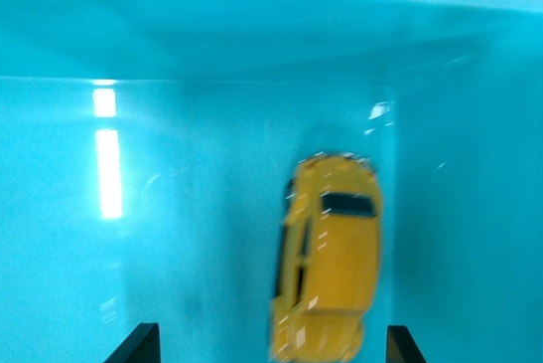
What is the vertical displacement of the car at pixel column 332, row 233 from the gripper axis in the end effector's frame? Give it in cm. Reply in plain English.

A correction of 4.2 centimeters up.

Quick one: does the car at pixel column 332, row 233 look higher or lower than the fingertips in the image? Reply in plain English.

The car at pixel column 332, row 233 is higher in the image.

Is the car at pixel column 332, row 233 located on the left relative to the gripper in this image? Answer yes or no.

No.

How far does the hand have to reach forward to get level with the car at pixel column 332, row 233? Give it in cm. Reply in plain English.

Roughly 0.7 centimeters.

